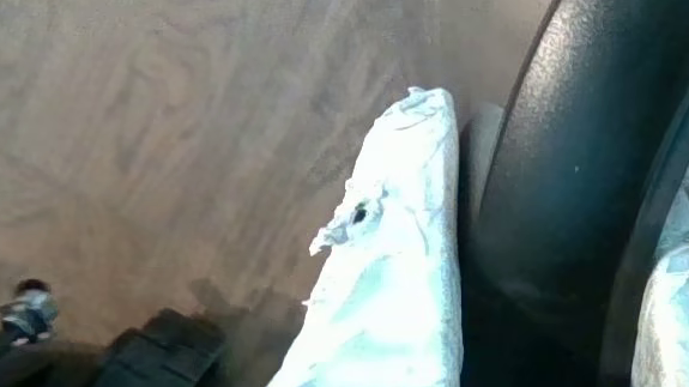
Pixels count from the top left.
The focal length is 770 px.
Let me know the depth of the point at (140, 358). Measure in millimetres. Its depth is about 534 millimetres.
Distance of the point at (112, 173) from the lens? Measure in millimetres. Approximately 612 millimetres.
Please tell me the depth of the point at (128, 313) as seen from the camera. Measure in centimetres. Its depth is about 64.2 centimetres.
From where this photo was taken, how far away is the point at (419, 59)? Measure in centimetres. The camera is 53.5 centimetres from the point at (419, 59).
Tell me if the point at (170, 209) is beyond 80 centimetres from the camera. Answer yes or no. no
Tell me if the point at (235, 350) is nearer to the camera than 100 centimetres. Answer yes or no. yes
